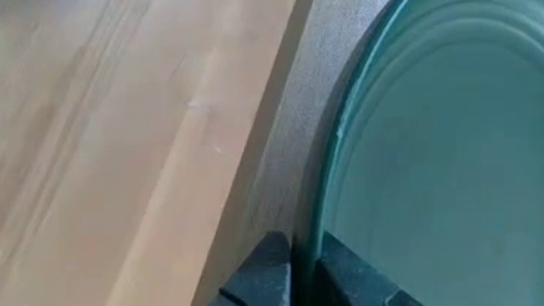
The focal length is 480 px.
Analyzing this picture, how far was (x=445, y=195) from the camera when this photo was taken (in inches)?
6.27

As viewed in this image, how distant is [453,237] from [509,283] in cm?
3.3

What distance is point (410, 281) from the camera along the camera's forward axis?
148 millimetres

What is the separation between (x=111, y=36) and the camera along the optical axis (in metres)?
0.272

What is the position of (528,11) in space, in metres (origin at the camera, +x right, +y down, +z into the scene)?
(0.091, -0.050, 0.175)

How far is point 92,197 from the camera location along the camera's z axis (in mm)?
247

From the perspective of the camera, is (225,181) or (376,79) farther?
(225,181)

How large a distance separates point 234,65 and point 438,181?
19.0 centimetres

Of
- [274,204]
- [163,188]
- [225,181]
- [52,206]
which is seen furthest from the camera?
[225,181]

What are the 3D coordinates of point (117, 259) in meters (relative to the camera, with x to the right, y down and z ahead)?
(-0.082, 0.056, 0.248)

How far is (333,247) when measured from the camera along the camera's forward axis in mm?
94

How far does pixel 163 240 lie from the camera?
0.265 m

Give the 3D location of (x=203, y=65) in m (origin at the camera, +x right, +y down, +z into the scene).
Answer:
(-0.044, -0.055, 0.303)

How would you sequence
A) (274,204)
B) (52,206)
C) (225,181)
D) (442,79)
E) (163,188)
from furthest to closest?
(225,181) → (163,188) → (52,206) → (442,79) → (274,204)

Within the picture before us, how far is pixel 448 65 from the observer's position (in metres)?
0.159

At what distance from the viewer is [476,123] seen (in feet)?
0.552

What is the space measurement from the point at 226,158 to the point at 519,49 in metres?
0.175

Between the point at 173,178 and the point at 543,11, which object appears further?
the point at 173,178

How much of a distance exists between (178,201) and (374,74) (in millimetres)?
168

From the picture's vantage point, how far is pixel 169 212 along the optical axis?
270 millimetres

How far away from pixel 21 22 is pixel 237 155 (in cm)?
14.2

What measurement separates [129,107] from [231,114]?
0.220 ft

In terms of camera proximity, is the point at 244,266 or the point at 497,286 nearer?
the point at 244,266
